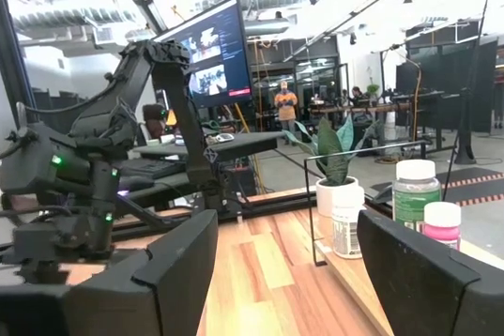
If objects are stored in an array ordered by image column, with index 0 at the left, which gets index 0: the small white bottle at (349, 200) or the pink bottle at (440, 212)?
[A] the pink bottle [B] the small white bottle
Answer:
B
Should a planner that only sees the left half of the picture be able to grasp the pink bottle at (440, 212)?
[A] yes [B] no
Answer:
B
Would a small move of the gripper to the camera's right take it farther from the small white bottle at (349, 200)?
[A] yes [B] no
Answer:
B
